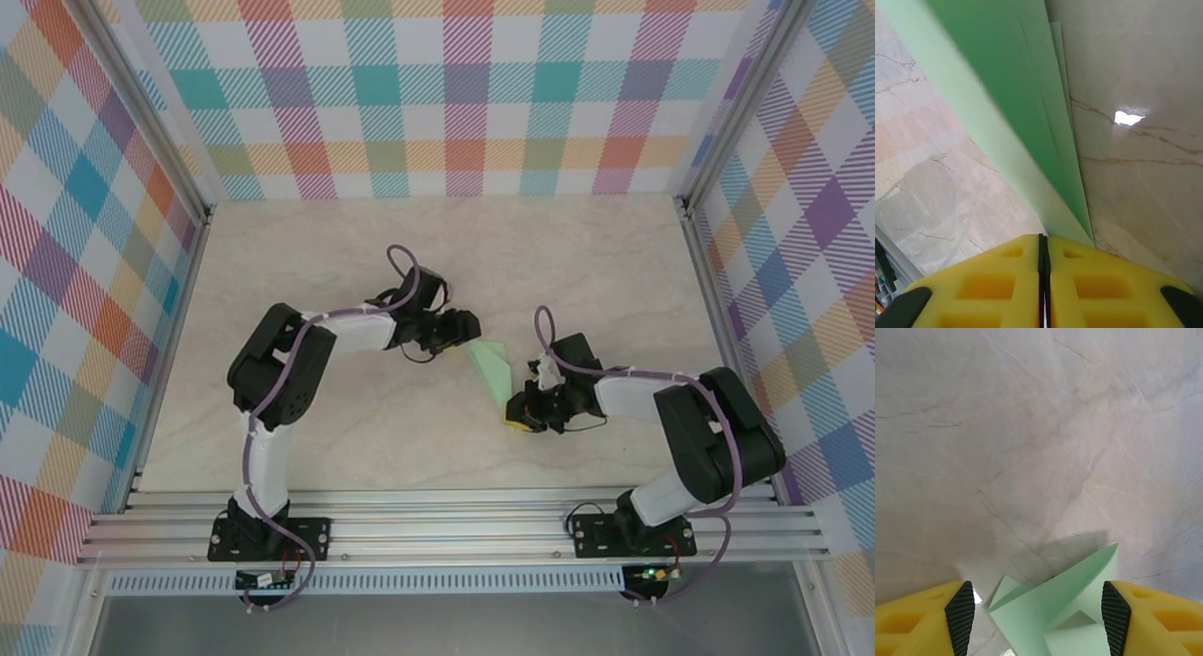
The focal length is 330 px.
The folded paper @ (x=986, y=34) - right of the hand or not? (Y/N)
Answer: N
